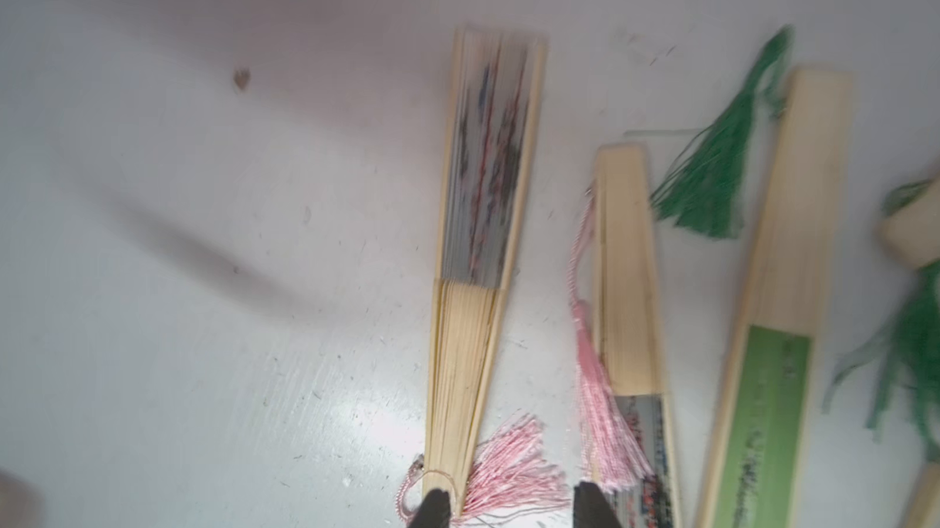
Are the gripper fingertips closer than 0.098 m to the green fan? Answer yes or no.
no
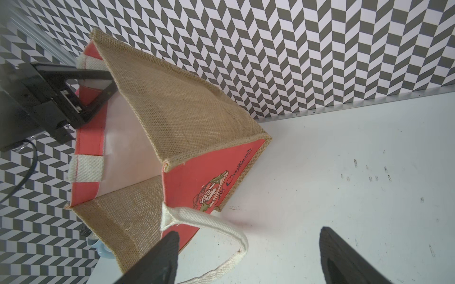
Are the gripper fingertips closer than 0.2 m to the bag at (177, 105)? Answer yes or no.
yes
